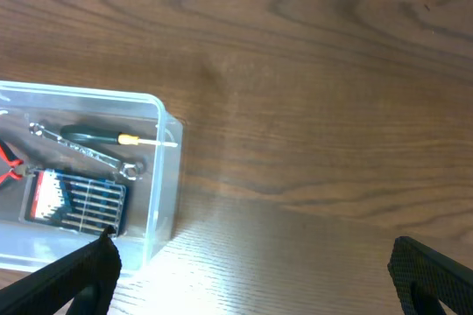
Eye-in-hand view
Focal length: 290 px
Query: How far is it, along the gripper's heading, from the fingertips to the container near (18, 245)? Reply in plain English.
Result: About 8.1 inches along the axis.
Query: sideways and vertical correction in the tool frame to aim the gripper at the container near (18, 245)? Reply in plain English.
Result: It's 11.8 inches to the left and 7.1 inches down in the gripper's frame.
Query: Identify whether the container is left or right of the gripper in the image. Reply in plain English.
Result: The answer is left.
